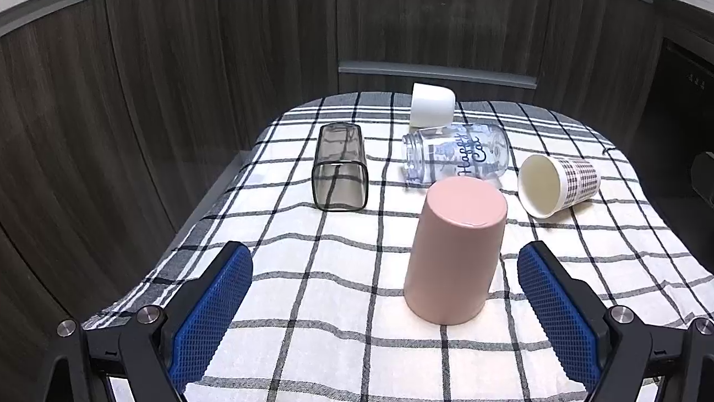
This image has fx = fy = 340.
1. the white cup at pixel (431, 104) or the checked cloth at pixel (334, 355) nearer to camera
The checked cloth.
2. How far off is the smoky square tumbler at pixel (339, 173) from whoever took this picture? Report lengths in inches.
Its depth is about 16.2 inches.
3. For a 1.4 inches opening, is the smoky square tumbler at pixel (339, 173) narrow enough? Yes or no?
no
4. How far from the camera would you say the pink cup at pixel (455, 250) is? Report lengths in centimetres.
About 21.3 centimetres from the camera.
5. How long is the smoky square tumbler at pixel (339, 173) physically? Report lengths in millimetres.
Around 104 millimetres, longest side.
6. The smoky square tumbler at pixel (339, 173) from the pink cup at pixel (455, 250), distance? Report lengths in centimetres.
Straight line: 22.7 centimetres.
